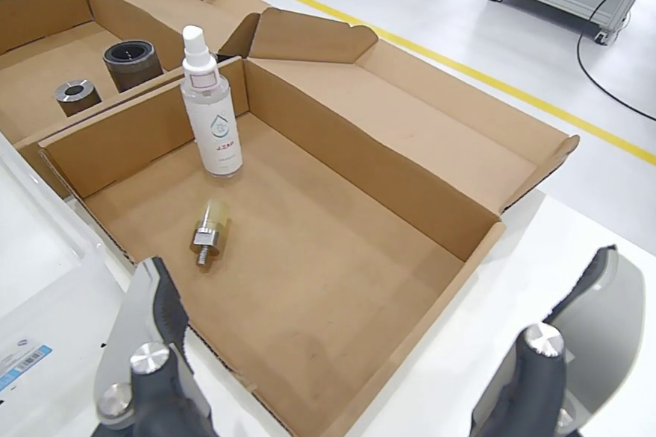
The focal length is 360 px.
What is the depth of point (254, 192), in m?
0.367
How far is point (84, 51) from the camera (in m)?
0.480
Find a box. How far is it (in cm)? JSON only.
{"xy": [370, 192], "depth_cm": 38.0}
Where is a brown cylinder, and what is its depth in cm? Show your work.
Pixel: (131, 61)
Edges: (109, 72), (154, 51)
Size in pixels = √((154 − 109)² + (72 − 51)²) = 50 px
Actual size ≈ 5.0 cm
Depth = focal length × actual size ÷ size in pixels = 360 × 5.0 ÷ 50 = 36.0 cm
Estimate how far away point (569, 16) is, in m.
2.711
